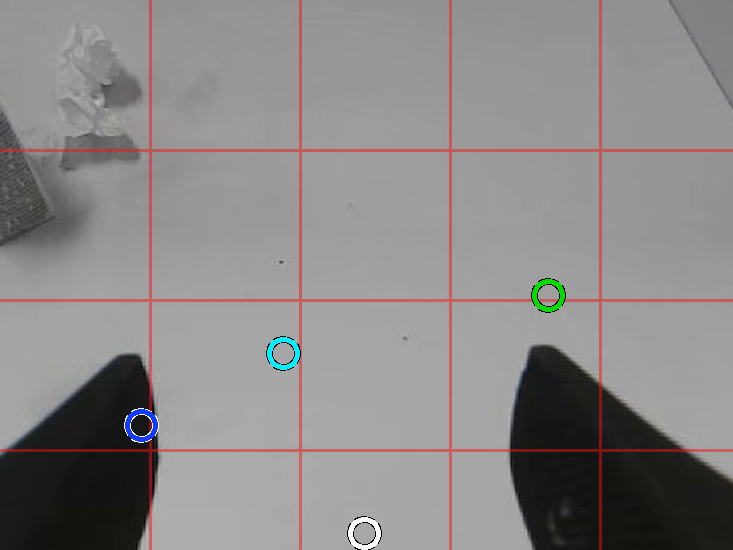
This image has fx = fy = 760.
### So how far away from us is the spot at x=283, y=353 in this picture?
Approximately 37.3 cm

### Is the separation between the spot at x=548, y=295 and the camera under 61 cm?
Yes

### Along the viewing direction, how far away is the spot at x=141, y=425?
Approximately 11.2 cm

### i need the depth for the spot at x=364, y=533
Approximately 32.3 cm

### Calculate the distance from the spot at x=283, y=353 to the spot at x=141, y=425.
Approximately 26.2 cm

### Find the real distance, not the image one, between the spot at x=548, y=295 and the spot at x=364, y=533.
Approximately 15.5 cm

